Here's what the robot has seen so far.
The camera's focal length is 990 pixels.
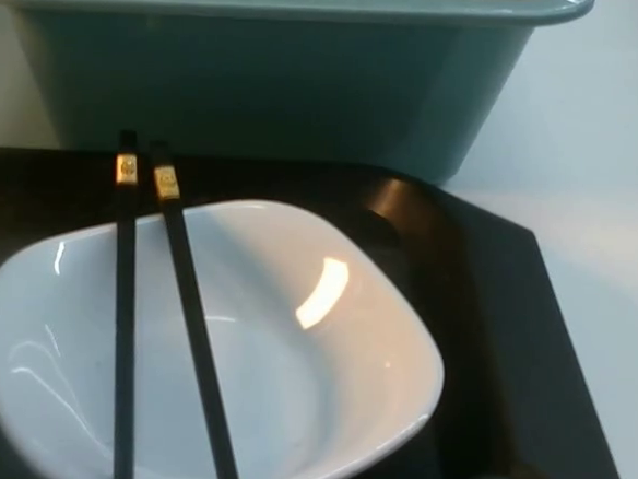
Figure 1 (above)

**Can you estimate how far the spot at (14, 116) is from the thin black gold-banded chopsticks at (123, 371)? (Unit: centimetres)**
19.8 cm

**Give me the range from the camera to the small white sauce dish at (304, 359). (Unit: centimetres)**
32.4 cm

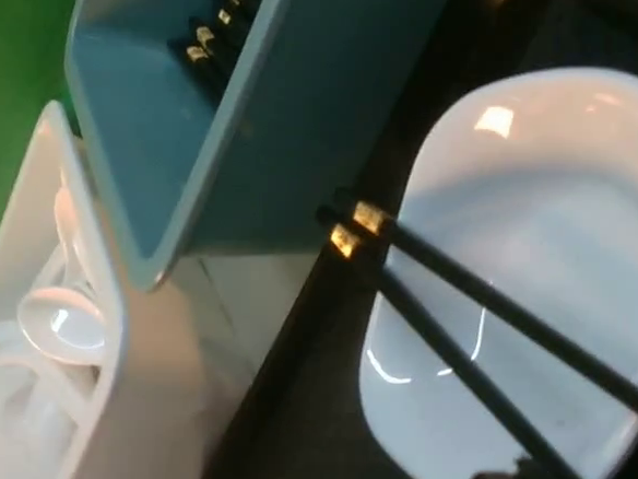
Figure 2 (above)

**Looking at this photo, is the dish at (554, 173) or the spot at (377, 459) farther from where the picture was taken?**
the spot at (377, 459)

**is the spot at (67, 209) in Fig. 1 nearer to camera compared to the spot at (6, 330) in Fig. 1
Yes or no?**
no

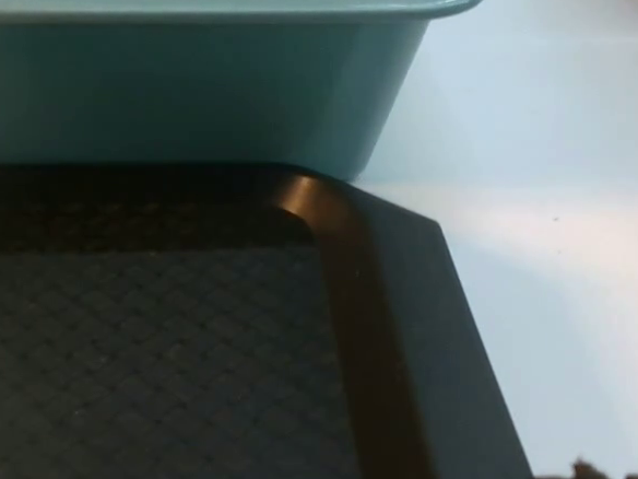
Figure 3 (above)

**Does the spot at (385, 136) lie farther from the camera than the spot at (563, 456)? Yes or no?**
yes

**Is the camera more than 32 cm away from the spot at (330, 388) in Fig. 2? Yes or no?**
yes

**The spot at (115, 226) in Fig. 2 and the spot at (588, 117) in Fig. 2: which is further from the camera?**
the spot at (115, 226) in Fig. 2

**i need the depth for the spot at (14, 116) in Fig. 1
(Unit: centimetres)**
45.2 cm

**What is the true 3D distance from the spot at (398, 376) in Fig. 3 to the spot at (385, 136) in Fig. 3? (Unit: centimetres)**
19.4 cm

